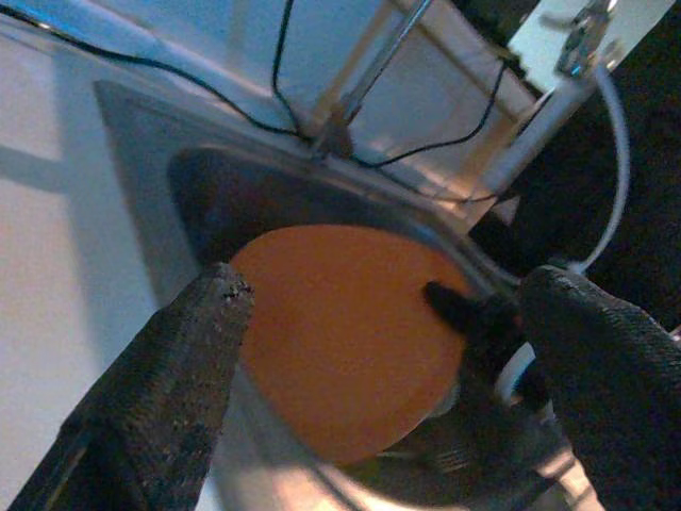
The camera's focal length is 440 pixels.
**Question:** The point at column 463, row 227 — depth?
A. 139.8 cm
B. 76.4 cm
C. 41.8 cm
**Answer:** B

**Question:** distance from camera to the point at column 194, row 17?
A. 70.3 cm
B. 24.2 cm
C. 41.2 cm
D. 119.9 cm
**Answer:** C

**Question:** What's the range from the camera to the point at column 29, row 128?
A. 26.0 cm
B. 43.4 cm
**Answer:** A

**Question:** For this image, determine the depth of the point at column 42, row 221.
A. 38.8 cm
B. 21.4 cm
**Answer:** B

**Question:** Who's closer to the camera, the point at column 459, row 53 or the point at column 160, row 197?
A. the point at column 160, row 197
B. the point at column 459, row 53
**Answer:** A

